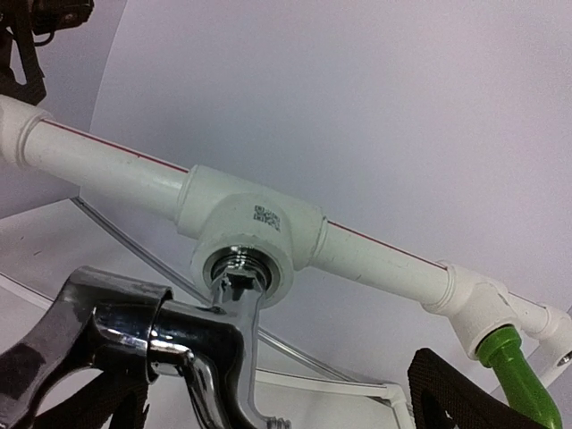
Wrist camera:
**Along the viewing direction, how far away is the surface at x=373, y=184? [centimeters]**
48.1 centimeters

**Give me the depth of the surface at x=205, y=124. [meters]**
0.556 meters

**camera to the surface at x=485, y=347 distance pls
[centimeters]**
13.1 centimeters

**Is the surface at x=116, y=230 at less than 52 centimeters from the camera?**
Nope

